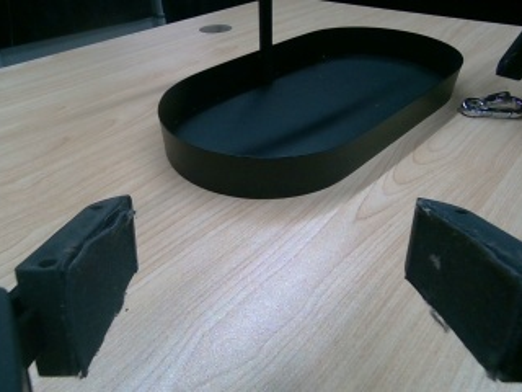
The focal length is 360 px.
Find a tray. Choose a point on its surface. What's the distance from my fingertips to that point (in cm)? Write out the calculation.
Where the fingertips would meet: pixel (266, 219), depth ≈ 11.4 cm
Tray: pixel (283, 167), depth ≈ 20.6 cm
Ahead = object depth − fingertip depth = 20.6 − 11.4 = 9.2 cm
Right of the fingertips ≈ 1.7 cm
Down from the fingertips ≈ -2.4 cm
Straight-line distance = √(ahead² + right² + down²) = √(9.2² + 1.7² + (-2.4)²) = 9.7 cm
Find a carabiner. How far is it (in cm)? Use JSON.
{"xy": [493, 103], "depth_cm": 28.6}
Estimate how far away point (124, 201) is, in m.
0.091
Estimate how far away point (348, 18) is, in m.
0.540
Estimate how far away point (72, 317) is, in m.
0.066
